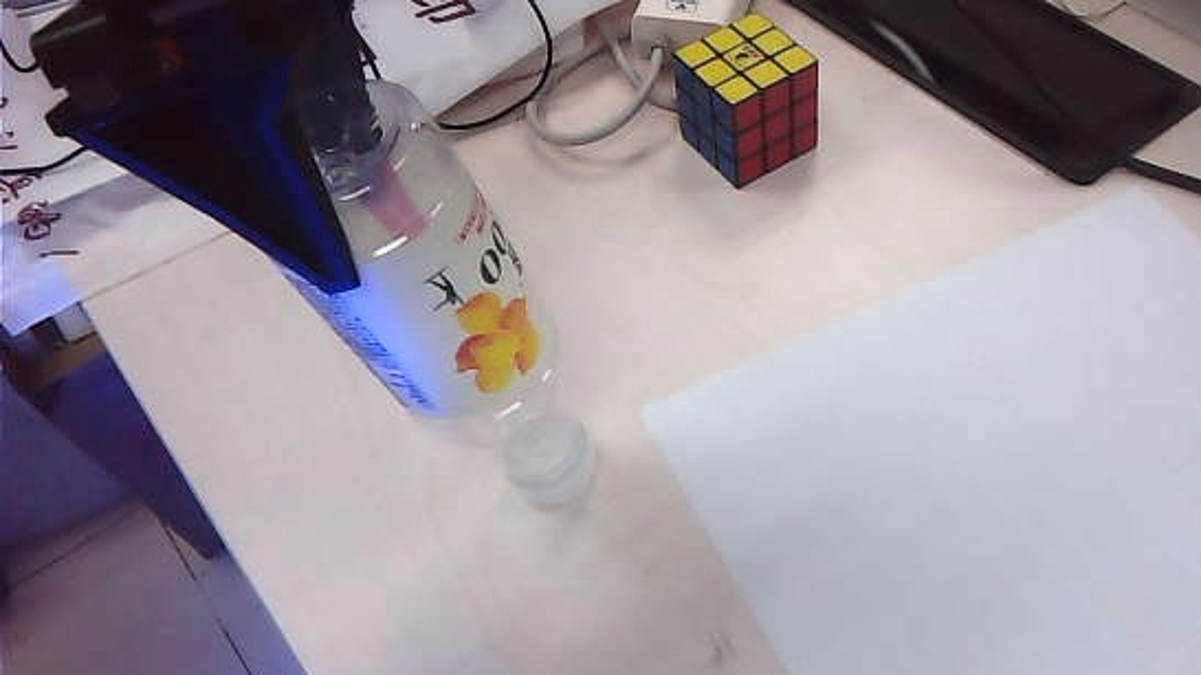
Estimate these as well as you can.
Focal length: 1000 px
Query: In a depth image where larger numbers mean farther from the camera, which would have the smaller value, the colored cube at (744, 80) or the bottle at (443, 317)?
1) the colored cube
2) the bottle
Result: 2
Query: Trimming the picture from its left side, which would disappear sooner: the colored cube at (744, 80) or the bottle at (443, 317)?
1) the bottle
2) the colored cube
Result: 1
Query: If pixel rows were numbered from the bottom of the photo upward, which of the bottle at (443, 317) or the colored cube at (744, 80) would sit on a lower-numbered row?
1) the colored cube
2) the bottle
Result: 2
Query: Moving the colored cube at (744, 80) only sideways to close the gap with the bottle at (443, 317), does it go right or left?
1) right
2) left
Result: 2
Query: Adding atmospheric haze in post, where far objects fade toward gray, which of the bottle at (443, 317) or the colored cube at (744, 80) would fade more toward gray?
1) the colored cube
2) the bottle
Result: 1
